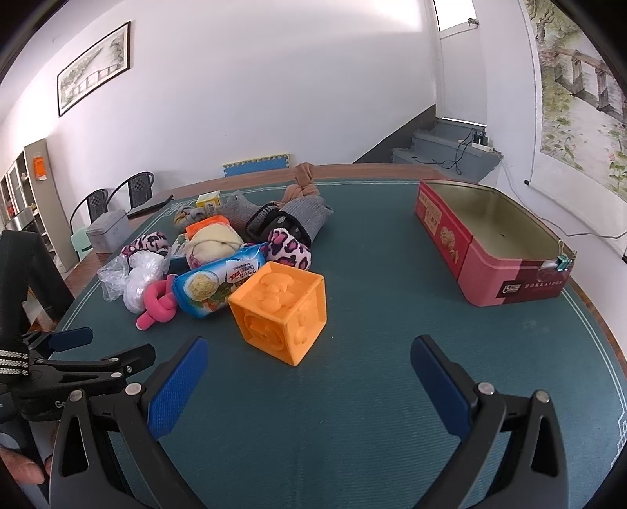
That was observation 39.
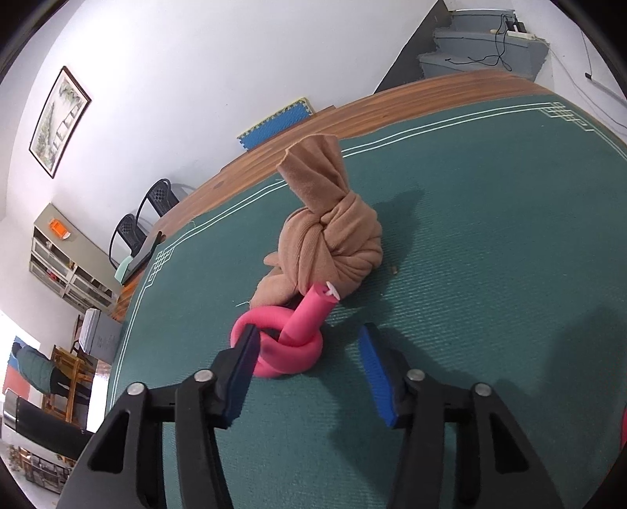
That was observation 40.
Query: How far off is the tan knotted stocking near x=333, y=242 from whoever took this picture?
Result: 4.9 inches
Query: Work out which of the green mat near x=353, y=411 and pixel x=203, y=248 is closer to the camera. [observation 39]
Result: The green mat near x=353, y=411
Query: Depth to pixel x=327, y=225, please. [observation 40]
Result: 5.1 inches
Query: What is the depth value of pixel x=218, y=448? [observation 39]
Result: 4.7 inches
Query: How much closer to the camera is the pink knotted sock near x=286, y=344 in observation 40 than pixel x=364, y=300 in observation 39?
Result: 4.2 inches
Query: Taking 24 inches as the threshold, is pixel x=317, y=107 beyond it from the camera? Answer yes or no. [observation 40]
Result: Yes
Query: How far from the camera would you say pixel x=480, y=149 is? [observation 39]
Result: 43.4 inches
